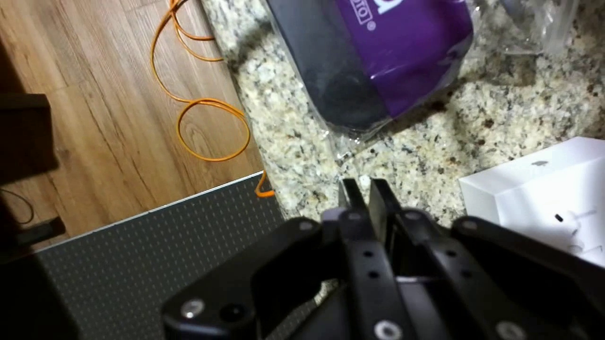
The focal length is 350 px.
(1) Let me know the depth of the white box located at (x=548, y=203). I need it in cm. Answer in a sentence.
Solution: It's about 22.8 centimetres away.
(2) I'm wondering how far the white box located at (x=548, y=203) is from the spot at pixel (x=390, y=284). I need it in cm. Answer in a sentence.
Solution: It's about 19.9 centimetres.
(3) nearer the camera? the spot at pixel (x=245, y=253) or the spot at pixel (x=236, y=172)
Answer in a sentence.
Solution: That's the spot at pixel (x=245, y=253).
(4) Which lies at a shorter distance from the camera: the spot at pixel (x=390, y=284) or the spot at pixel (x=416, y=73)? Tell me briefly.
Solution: The spot at pixel (x=390, y=284), I think.
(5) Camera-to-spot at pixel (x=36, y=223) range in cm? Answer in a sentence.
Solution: It's about 109.0 centimetres away.
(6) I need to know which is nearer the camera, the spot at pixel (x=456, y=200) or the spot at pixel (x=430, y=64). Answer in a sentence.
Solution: It looks like the spot at pixel (x=430, y=64) is nearer.
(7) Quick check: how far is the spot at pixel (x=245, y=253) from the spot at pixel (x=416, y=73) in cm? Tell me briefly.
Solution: Just about 15.0 centimetres.
